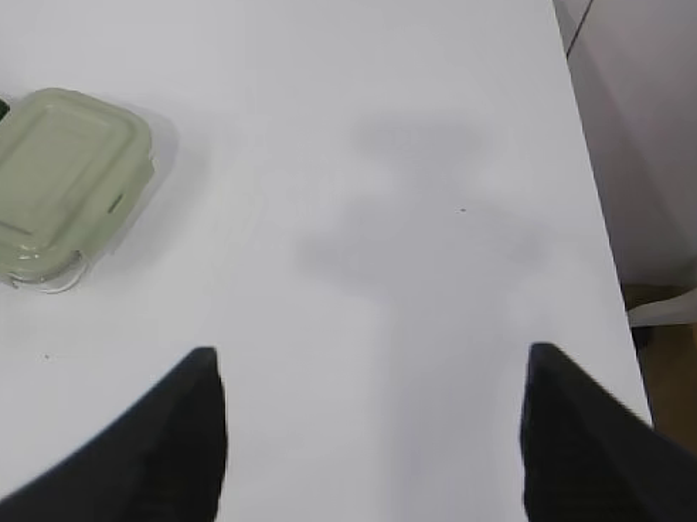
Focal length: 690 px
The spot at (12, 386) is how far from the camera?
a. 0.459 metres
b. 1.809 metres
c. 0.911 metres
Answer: a. 0.459 metres
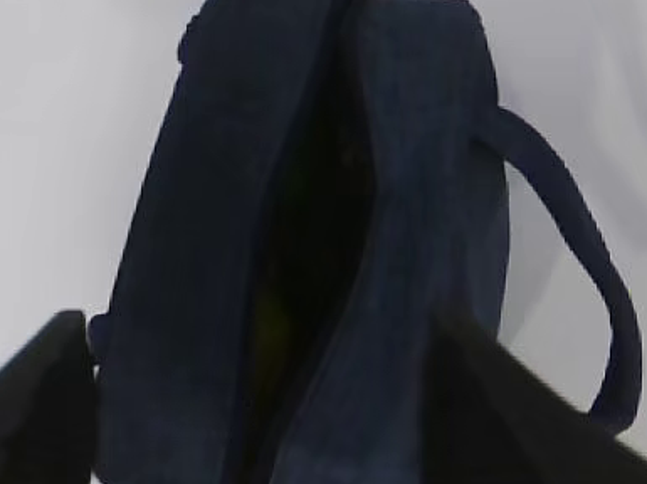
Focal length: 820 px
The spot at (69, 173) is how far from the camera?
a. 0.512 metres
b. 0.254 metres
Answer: a. 0.512 metres
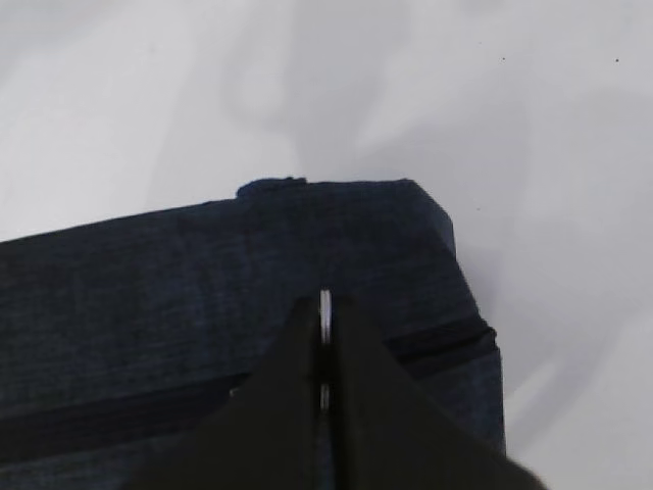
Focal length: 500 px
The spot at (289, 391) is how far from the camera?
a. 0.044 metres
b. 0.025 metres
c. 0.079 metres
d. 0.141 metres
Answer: c. 0.079 metres
